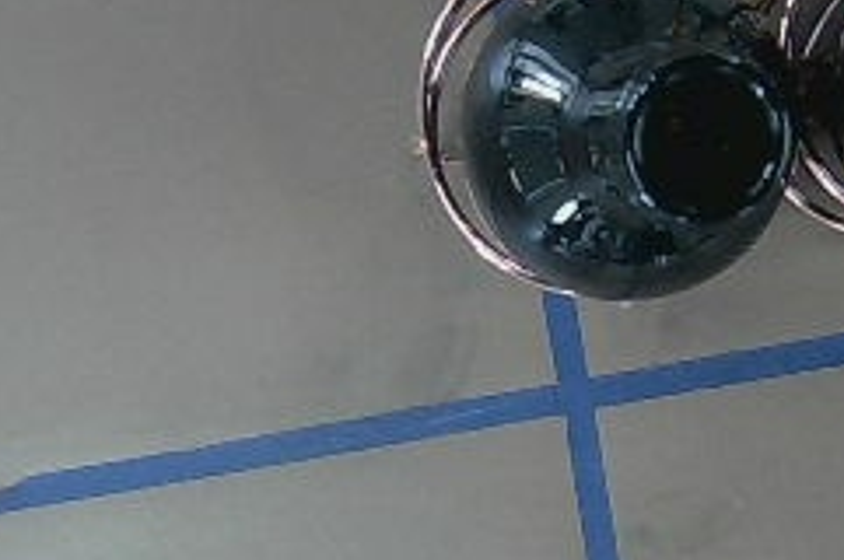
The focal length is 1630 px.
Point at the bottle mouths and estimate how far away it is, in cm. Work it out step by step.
Position in the image: (660, 134)
Endpoints: (707, 54), (707, 222)
Size in pixels = 222 - 54 = 168 px
Physical size ≈ 2.5 cm
Depth = focal length × physical size / size in pixels = 1630 × 2.5 / 168 = 24.3 cm
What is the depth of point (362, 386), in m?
0.51
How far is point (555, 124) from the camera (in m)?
0.33
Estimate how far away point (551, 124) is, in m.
0.33
